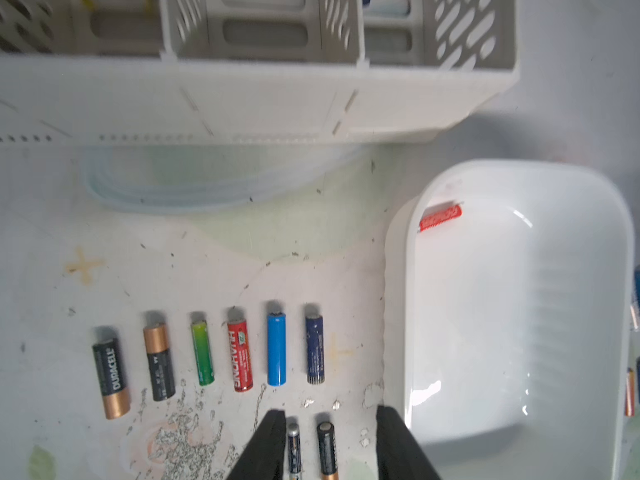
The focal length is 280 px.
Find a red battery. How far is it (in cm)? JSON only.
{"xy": [237, 325], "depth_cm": 19.7}
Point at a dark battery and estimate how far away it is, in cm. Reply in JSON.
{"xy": [157, 347], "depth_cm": 19.0}
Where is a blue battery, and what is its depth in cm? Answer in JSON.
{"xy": [277, 320], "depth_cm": 20.2}
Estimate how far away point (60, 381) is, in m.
0.192
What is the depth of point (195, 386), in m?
0.207
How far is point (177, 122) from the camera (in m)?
0.159
